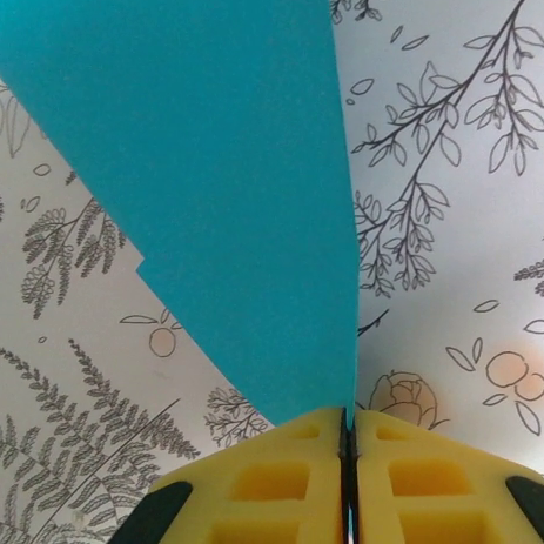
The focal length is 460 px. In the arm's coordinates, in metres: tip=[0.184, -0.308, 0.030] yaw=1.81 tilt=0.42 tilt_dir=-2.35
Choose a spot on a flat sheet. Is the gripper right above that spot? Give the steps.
Flat sheet: pixel (219, 156)
Where the gripper would land: (364, 398)
Error right in the picture ≈ -0.033 m
Error up in the picture ≈ 0.058 m
Picture right, in the arm's axes = (cos(yaw), sin(yaw)) = (cos(1.81), sin(1.81)) = (-0.237, 0.972)
Picture up, in the arm's axes = (-sin(yaw), cos(yaw)) = (-0.972, -0.237)
Move = error right × picture right + error up × picture up = -0.033 × (-0.237, 0.972) + 0.058 × (-0.972, -0.237) = (-0.049, -0.046) m
Target = tip + move = (0.184, -0.308) + (-0.049, -0.046) = (0.135, -0.354) m
Distance to move = √((-0.049)² + (-0.046)²) = 0.067 m
Lined up (within 0.02 m)? 0.067 ≥ 0.02, so no
